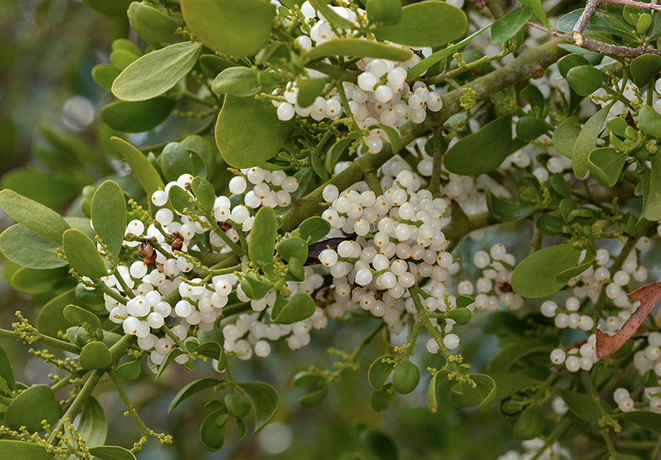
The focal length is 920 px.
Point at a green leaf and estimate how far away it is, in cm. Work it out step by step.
Position in the image: (358, 50)
Opposite edges: (312, 48), (412, 53)
Size in pixels = sqrt((412 - 312)**2 + (53 - 48)**2) = 100 px
Real size ~ 2.7 cm
Depth = focal length * real size / size in pixels = 920 * 2.7 / 100 = 24.8 cm
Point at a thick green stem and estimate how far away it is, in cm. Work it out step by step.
Position in the image: (434, 119)
Opposite edges: (280, 230), (560, 41)
Size in pixels = sqrt((560 - 280)**2 + (230 - 41)**2) = 338 px
Real size ~ 11.5 cm
Depth = focal length * real size / size in pixels = 920 * 11.5 / 338 = 31.3 cm
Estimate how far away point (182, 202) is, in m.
0.294
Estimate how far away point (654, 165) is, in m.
0.289
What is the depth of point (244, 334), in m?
0.371
